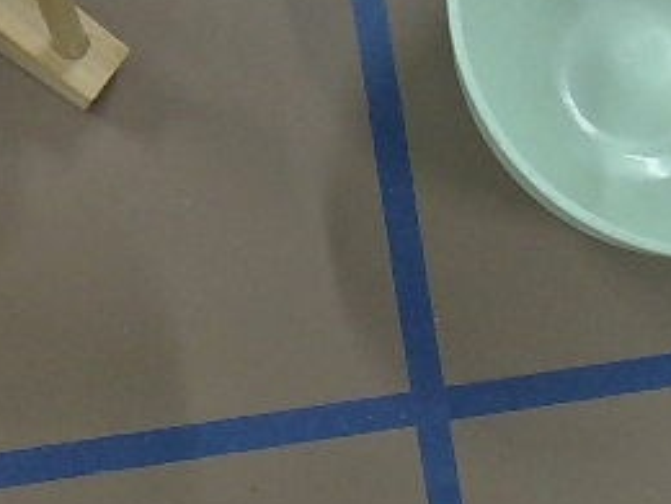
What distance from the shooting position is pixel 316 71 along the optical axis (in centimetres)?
35.7

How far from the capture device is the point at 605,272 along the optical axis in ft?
1.154

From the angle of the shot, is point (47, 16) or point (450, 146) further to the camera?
point (450, 146)

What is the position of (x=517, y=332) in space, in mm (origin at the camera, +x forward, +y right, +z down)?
(348, 53, 23)

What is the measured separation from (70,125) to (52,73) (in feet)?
0.066

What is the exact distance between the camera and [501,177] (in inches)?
13.97

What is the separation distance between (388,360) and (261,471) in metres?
0.048

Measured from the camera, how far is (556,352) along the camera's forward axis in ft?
1.141

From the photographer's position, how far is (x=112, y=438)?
0.336 metres

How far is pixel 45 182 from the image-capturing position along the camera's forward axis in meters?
0.347

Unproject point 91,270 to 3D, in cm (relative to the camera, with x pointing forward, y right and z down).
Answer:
(34.4, -6.9, 0.5)

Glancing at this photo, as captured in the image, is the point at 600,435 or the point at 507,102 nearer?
the point at 507,102

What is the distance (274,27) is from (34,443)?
13.8 cm

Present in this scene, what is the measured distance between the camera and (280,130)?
354mm

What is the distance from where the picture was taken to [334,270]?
34.8cm

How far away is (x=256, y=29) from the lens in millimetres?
358

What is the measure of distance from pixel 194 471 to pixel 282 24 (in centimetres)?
13.2

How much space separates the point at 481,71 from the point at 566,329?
3.32 inches

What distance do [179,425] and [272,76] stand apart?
0.105 metres

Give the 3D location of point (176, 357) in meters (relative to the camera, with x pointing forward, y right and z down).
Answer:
(0.341, -0.045, 0.030)
